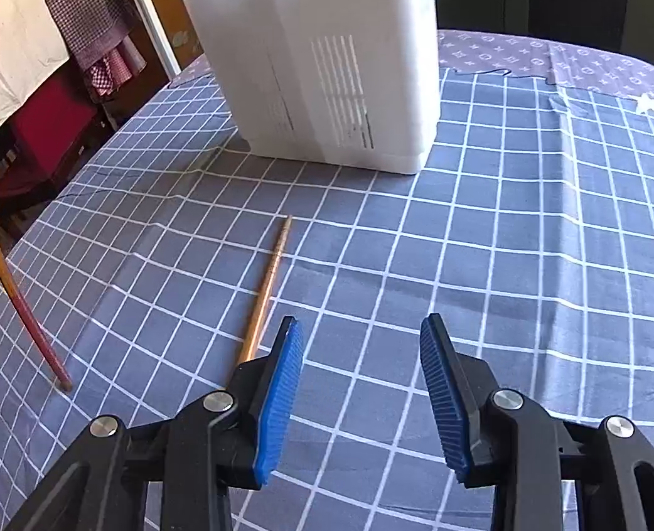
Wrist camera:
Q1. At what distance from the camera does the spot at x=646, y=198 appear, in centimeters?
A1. 17.9

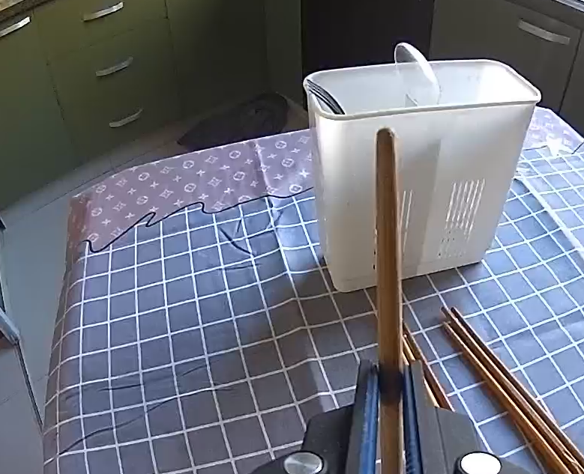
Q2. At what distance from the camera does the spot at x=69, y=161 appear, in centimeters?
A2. 166.1

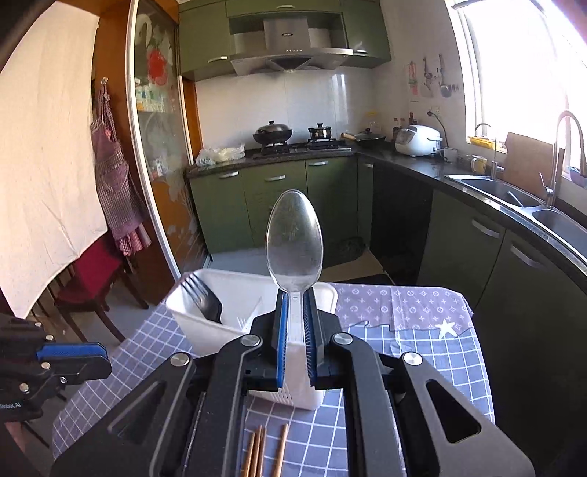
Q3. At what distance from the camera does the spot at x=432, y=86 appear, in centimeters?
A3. 109.9

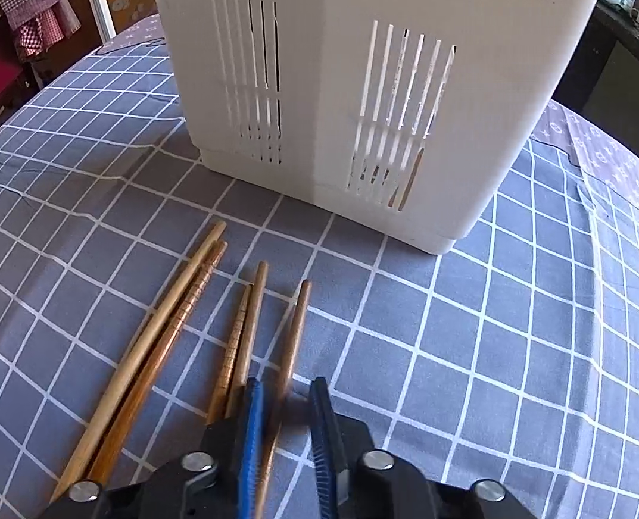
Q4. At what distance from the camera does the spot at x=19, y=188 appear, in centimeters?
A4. 17.4

